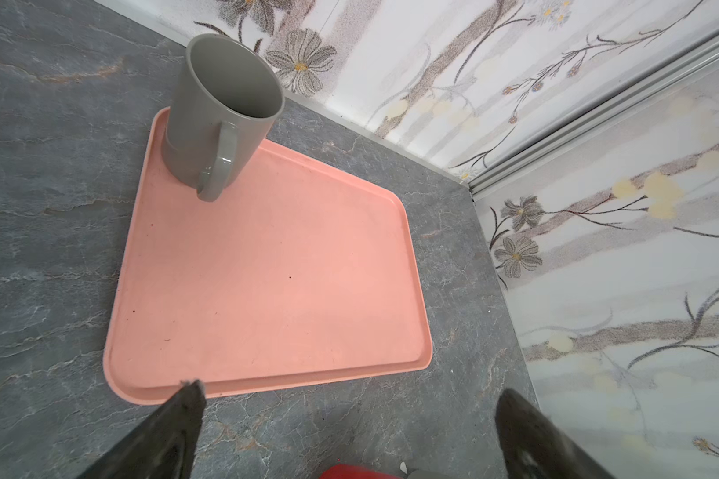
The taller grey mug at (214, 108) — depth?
22.1 cm.

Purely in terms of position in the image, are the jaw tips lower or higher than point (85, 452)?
Higher.

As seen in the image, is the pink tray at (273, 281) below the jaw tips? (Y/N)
N.

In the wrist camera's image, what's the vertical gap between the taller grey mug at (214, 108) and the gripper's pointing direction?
Up 6.7 cm.

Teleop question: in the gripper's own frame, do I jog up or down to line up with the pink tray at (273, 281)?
Down.

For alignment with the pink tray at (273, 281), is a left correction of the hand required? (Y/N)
Y.

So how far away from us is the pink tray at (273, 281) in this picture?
31.8 cm.

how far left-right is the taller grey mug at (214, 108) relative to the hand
Left 9.9 cm.

